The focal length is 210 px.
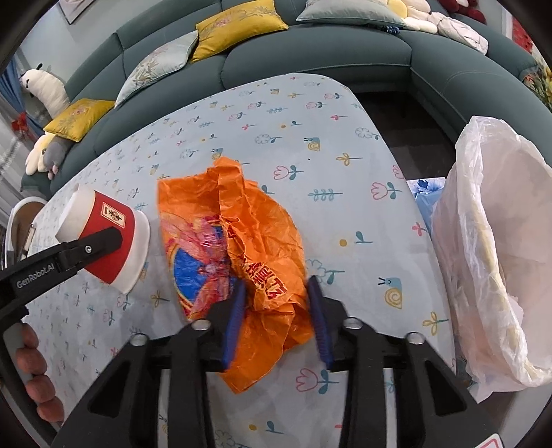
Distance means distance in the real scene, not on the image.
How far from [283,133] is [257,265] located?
0.471 ft

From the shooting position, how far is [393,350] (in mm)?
63

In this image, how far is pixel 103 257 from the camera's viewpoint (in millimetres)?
127

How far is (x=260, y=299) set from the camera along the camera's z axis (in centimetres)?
9.6

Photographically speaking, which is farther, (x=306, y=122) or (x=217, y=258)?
(x=306, y=122)

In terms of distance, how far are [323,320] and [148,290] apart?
14.7 centimetres

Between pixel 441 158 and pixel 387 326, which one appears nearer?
pixel 387 326

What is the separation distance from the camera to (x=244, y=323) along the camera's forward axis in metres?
0.103

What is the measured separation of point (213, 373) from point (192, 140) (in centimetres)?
24.9

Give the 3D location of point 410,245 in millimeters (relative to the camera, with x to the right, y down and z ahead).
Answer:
(85, 8, 119)

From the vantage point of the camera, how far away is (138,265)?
15.9 centimetres

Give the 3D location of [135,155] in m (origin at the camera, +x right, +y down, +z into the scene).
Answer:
(-0.227, -0.123, 0.273)

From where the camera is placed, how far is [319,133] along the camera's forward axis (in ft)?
0.601

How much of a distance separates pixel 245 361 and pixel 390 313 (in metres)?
0.084

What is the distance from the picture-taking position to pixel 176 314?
13.7cm

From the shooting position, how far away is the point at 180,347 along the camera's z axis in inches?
2.40

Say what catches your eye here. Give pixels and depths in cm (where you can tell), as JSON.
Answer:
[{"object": "white plastic bag", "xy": [490, 241]}, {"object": "crumpled orange plastic bag", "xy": [238, 248], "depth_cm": 11.6}]

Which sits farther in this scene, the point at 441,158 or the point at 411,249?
the point at 441,158
